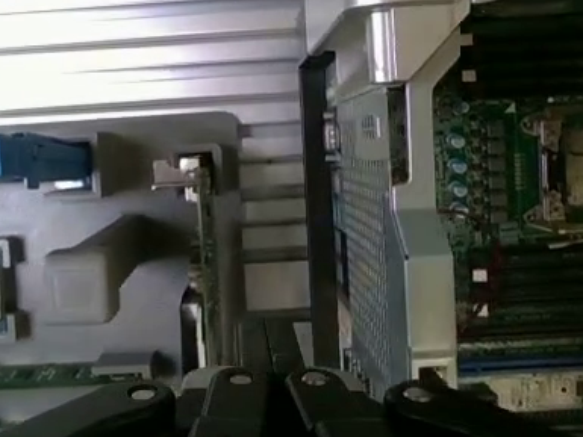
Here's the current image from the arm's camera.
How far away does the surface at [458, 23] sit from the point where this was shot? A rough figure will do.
Roughly 8 inches from the viewpoint.
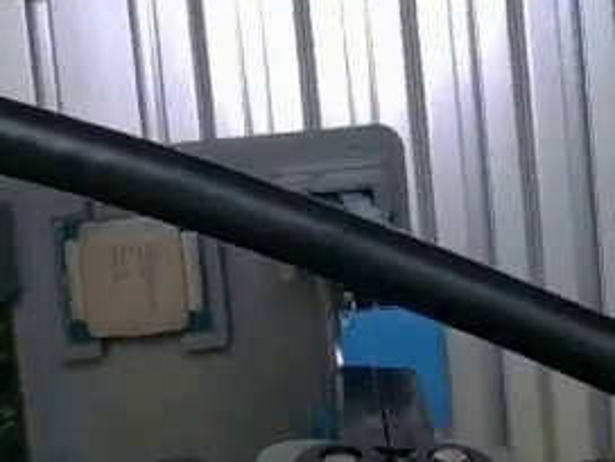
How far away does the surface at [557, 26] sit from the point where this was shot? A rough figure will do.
Roughly 13 inches from the viewpoint.
